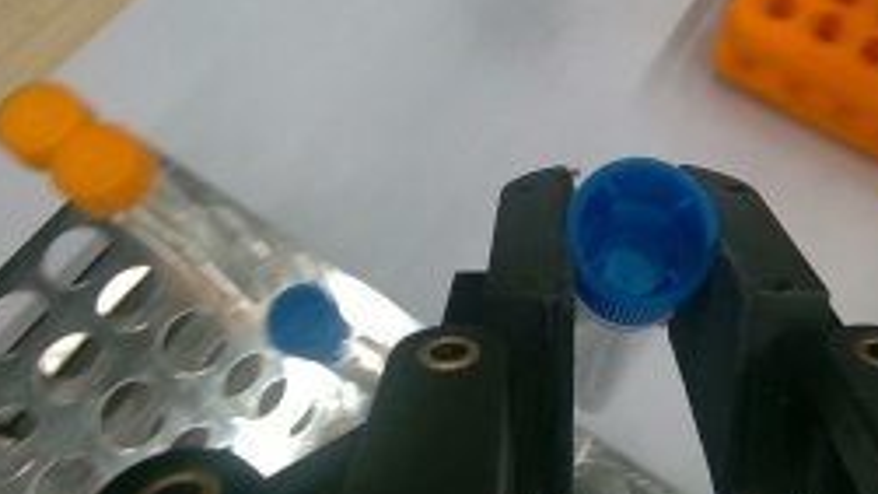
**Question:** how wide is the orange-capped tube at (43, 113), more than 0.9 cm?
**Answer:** Yep.

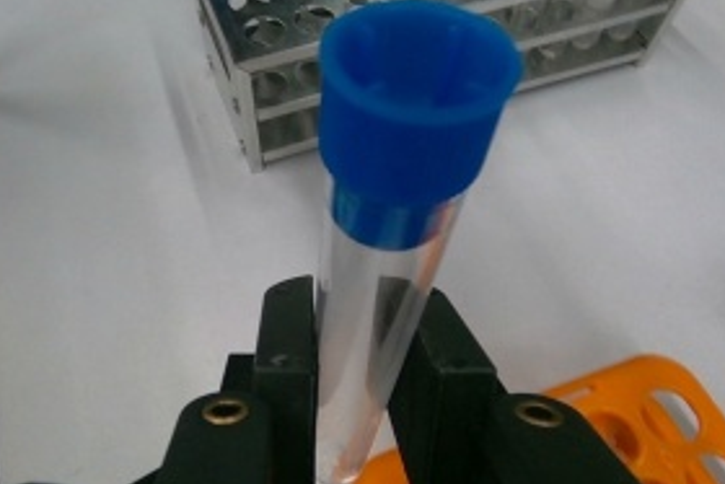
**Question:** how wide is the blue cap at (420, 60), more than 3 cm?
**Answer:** Nope.

